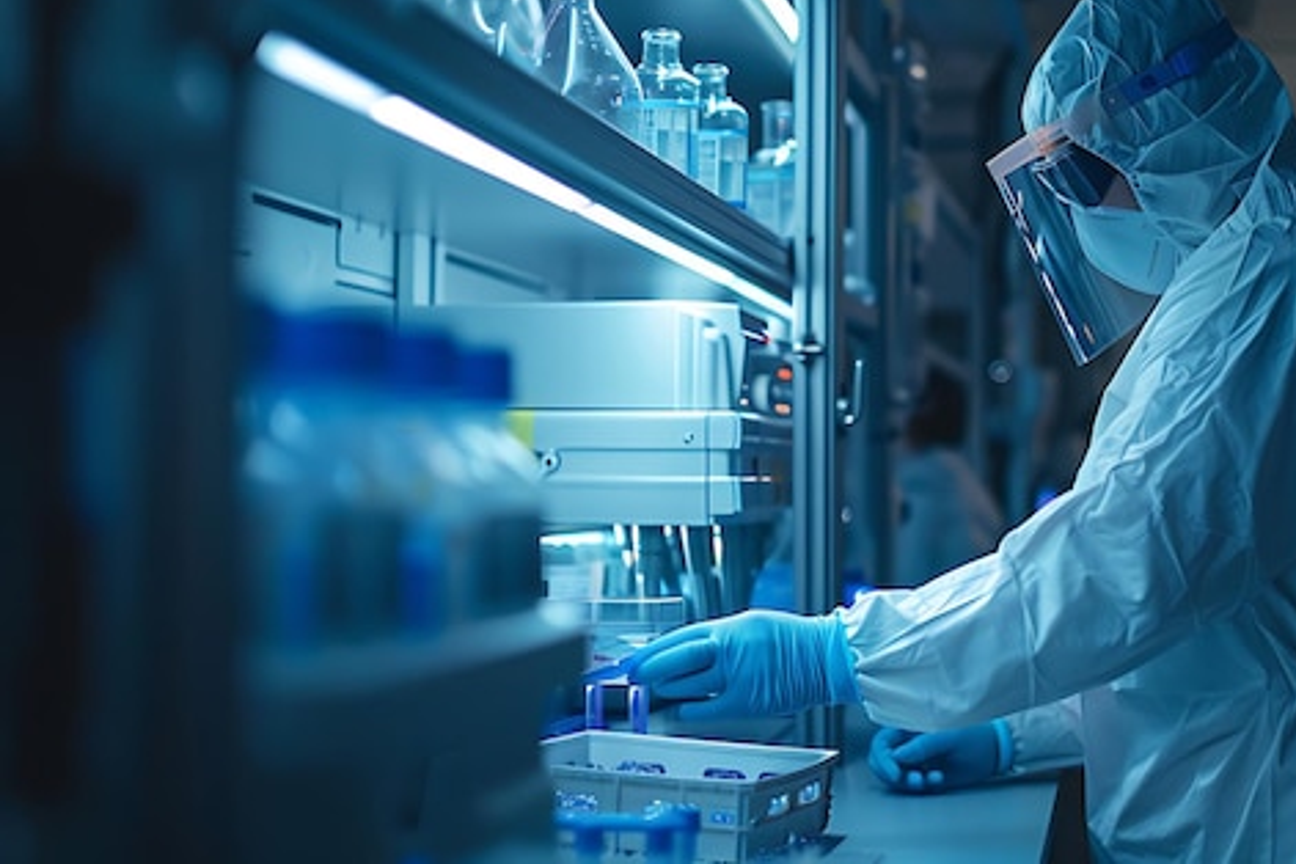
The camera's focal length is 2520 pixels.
### What distance is the blue nitrile glove at pixel (749,664) from the camera at?
2.07 meters

### I want to know how far the clear glass bottle at pixel (587,45) is from the camera.
2.14 meters

### Where along the depth axis is the white face mask, counting from the camera?
2.41 meters

